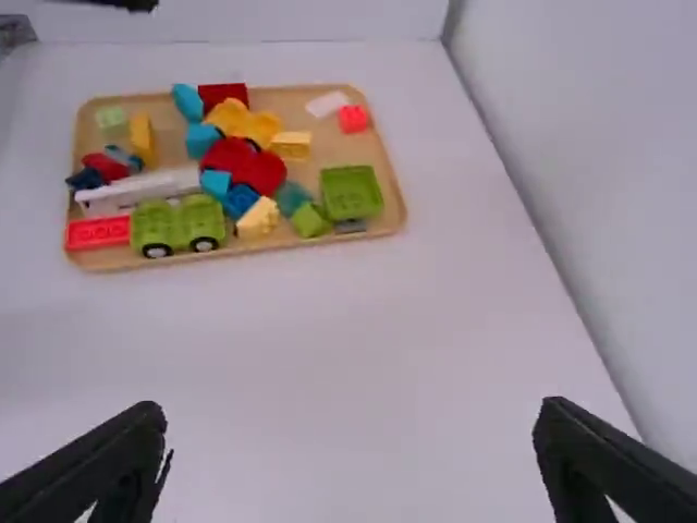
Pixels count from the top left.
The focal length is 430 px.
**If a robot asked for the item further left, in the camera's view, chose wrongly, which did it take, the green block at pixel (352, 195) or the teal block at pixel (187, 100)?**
the green block

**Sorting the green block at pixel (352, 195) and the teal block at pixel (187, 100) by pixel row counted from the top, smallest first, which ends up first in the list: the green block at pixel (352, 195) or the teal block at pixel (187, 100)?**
the teal block

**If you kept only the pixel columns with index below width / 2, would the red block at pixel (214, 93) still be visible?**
yes

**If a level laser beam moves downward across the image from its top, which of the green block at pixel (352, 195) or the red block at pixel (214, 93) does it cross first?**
the red block

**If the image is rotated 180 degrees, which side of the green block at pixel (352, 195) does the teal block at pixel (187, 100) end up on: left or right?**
right

